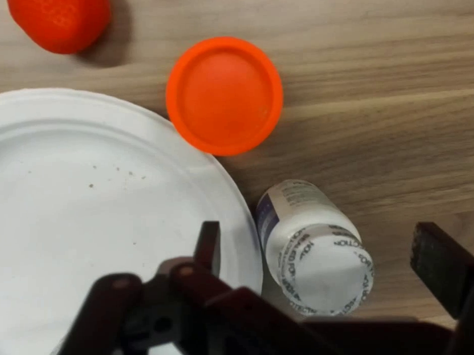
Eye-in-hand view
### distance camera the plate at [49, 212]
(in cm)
22.2

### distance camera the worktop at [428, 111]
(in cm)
22.6

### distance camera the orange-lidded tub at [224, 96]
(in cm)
16.4

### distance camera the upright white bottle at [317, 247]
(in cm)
15.1

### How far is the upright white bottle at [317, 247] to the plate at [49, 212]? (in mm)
164

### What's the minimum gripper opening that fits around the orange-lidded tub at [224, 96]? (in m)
0.050

